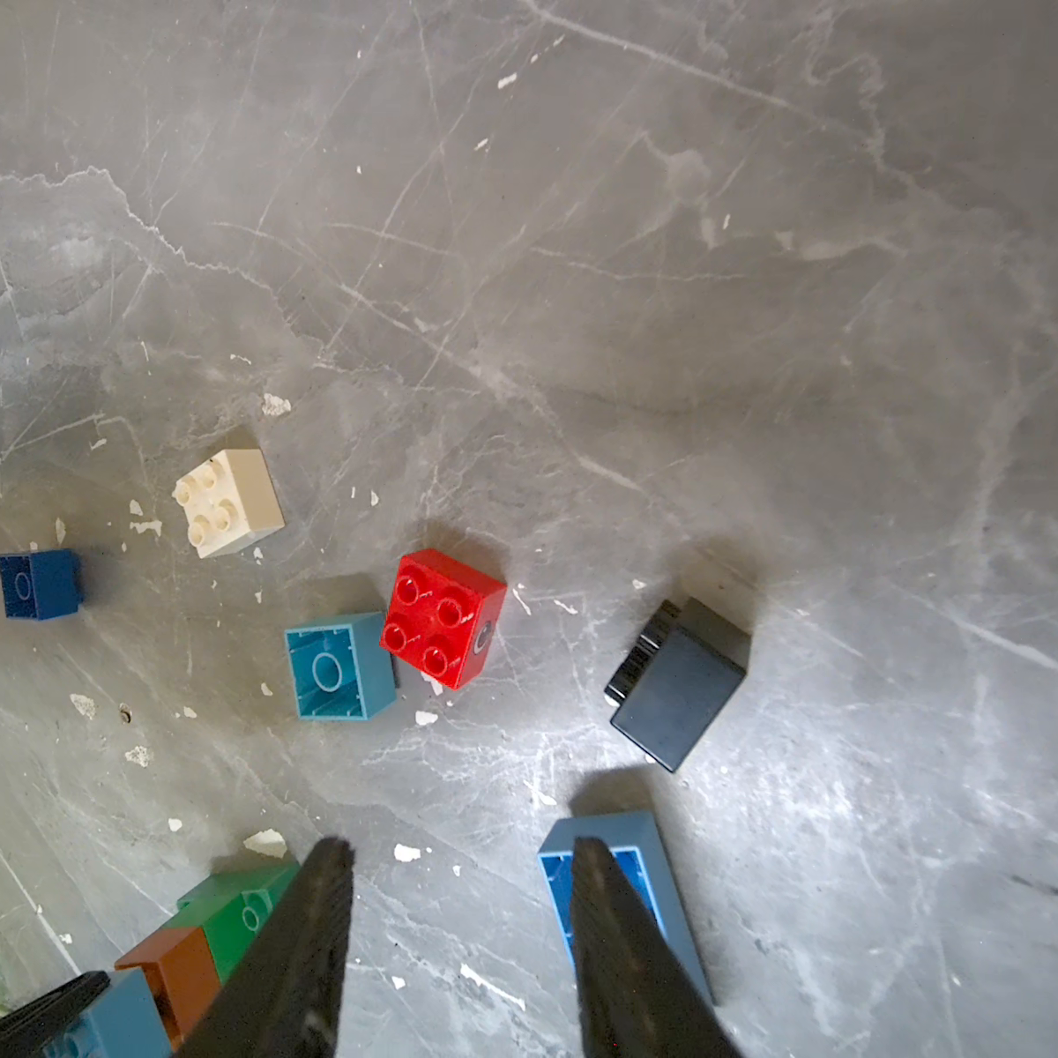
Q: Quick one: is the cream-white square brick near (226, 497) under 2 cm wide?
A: no
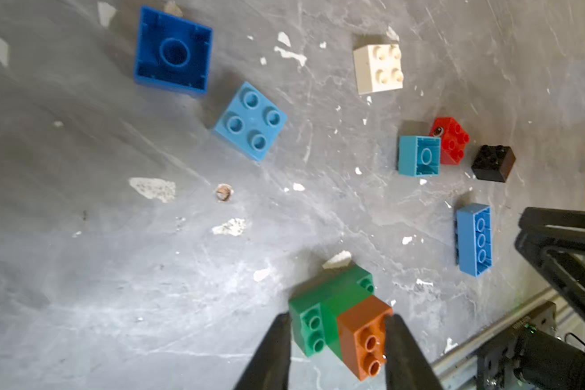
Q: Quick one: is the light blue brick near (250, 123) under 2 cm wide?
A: no
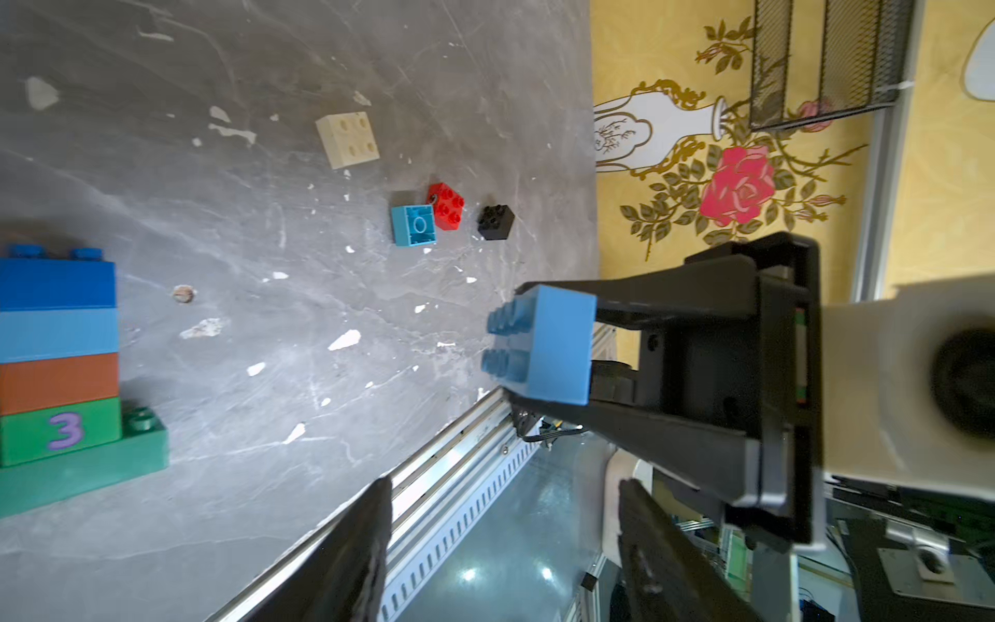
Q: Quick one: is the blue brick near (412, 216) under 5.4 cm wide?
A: yes
